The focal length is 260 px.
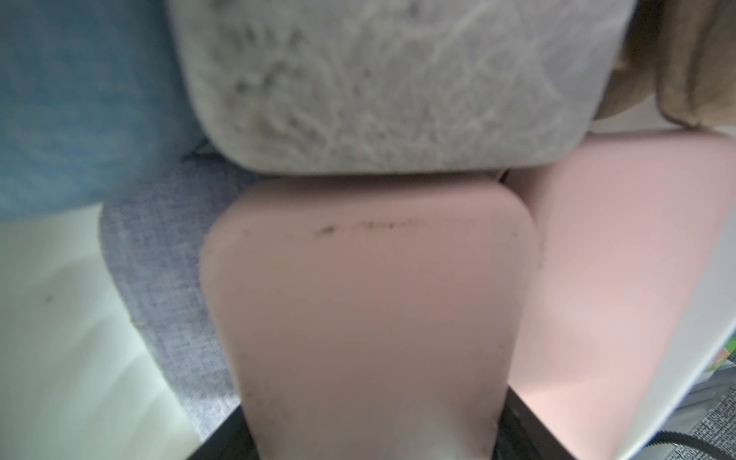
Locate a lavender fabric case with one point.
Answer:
(159,258)

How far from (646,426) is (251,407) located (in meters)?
0.166

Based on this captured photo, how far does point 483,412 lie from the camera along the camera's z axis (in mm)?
67

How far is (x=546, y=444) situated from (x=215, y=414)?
0.425 feet

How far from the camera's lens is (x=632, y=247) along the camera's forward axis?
74mm

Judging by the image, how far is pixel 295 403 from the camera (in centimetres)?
6.1

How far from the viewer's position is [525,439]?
0.206 ft

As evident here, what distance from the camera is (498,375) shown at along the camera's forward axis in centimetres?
6.3

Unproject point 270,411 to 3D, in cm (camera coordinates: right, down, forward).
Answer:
(-2.5, 4.0, 6.1)

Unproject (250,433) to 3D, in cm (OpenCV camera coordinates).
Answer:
(-3.2, 4.8, 6.6)

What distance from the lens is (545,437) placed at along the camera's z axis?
63 millimetres

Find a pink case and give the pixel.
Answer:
[367, 317]

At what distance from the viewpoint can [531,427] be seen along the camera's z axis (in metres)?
0.065

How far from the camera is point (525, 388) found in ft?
0.331
